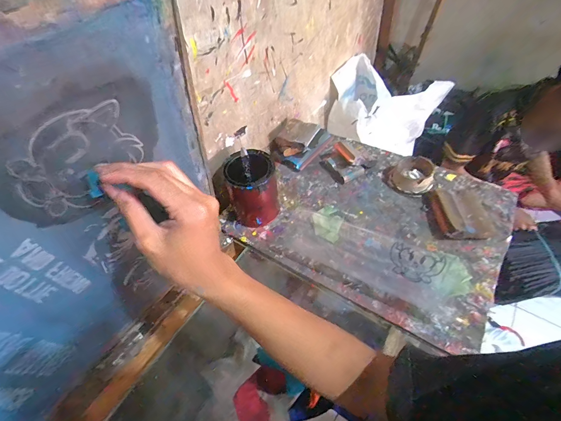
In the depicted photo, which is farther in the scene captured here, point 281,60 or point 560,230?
point 560,230

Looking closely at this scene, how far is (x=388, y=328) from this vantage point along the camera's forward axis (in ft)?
1.640

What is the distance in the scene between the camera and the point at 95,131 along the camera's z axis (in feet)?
0.782

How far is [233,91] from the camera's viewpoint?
581 mm

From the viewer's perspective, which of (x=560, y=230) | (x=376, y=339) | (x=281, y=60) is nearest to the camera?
(x=376, y=339)

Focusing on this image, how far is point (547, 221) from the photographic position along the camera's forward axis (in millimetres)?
1120

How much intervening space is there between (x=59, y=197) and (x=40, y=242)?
0.146ft

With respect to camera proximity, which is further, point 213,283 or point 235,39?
point 235,39

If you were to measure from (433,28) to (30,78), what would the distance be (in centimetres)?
184.5

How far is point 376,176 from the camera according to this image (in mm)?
702

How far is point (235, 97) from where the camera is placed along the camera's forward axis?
1.937ft

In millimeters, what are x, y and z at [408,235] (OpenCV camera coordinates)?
(272, 53, 608)

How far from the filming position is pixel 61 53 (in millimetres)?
187

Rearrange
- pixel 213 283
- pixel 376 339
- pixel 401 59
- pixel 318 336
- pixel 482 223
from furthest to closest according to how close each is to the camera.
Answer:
1. pixel 401 59
2. pixel 482 223
3. pixel 376 339
4. pixel 318 336
5. pixel 213 283

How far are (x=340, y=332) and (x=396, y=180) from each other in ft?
1.443

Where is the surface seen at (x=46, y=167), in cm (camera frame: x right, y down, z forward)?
(-17.8, -3.3, 21.9)

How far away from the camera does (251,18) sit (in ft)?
1.775

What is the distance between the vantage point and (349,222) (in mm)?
644

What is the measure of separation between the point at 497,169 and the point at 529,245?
0.982ft

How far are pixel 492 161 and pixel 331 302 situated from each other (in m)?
0.894

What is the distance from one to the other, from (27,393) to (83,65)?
0.370 metres

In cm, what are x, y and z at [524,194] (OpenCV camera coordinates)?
(103.0, -6.7, 121.4)

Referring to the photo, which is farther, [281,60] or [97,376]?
[281,60]
